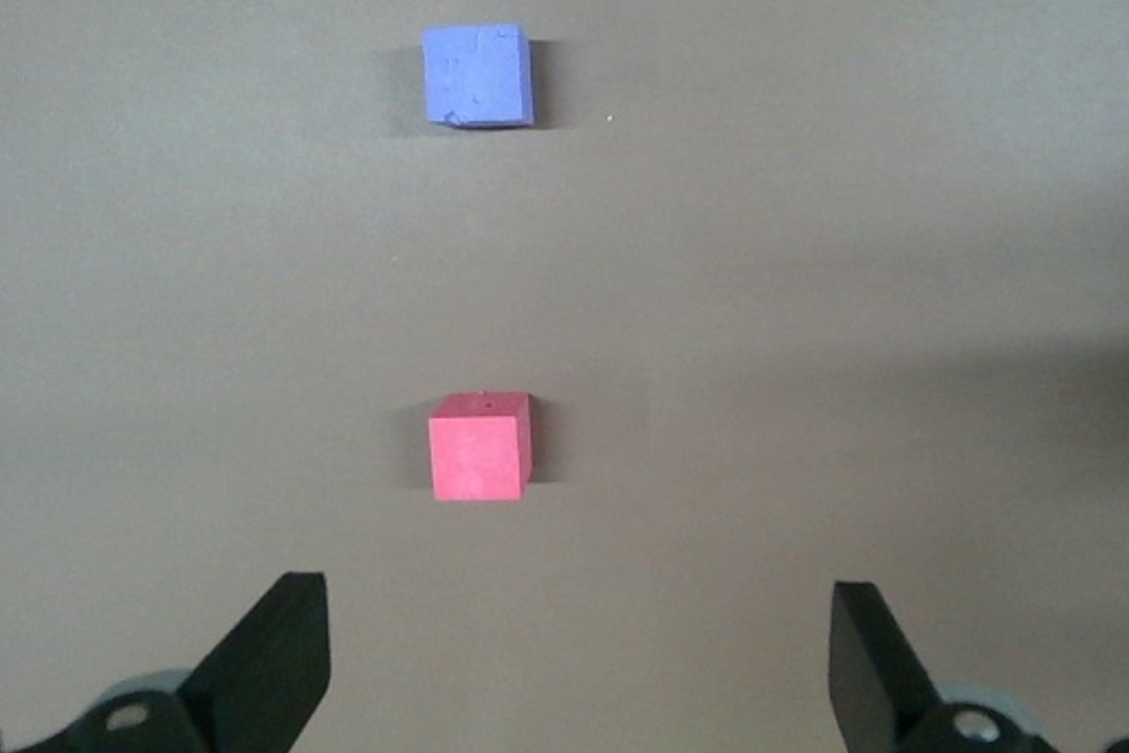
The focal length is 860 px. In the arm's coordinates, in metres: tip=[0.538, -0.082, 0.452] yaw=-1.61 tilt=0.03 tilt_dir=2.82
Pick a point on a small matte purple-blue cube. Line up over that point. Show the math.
Small matte purple-blue cube: pixel (478, 64)
Spot straight below the gripper: (626, 318)
Gap right in the image ≈ -0.087 m
Gap up in the image ≈ 0.171 m
Image right, in the arm's axes = (cos(yaw), sin(yaw)) = (cos(-1.61), sin(-1.61)) = (-0.039, -0.999)
Image up, in the arm's axes = (-sin(yaw), cos(yaw)) = (0.999, -0.039)
Move = gap right · image right + gap up · image up = -0.087 · (-0.039, -0.999) + 0.171 · (0.999, -0.039) = (0.174, 0.080) m
Goal = tip + move = (0.538, -0.082) + (0.174, 0.080) = (0.712, -0.002) m
Length of the move = √(0.174² + 0.080²) = 0.192 m
Lined up already (within 0.02 m)? 0.192 ≥ 0.02, so no
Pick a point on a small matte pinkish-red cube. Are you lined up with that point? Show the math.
Small matte pinkish-red cube: pixel (483, 461)
Spot straight below the gripper: (626, 318)
Gap right in the image ≈ -0.098 m
Gap up in the image ≈ -0.088 m
Image right, in the arm's axes = (cos(yaw), sin(yaw)) = (cos(-1.61), sin(-1.61)) = (-0.039, -0.999)
Image up, in the arm's axes = (-sin(yaw), cos(yaw)) = (0.999, -0.039)
Move = gap right · image right + gap up · image up = -0.098 · (-0.039, -0.999) + (-0.088) · (0.999, -0.039) = (-0.084, 0.101) m
Goal = tip + move = (0.538, -0.082) + (-0.084, 0.101) = (0.454, 0.019) m
Length of the move = √((-0.084)² + 0.101²) = 0.131 m
Lined up (within 0.02 m)? 0.131 ≥ 0.02, so no
